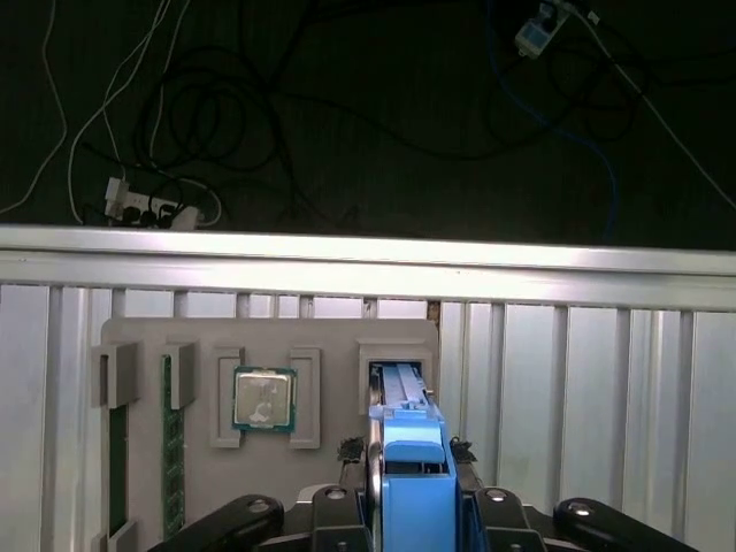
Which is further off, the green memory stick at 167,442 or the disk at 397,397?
I think the green memory stick.

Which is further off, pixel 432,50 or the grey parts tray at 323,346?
I think pixel 432,50.

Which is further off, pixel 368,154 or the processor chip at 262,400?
I think pixel 368,154.

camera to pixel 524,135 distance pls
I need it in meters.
Roughly 1.095 m from the viewpoint.

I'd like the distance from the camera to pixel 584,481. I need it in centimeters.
Its depth is about 28.2 cm.

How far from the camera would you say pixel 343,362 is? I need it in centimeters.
Roughly 27.4 cm from the viewpoint.

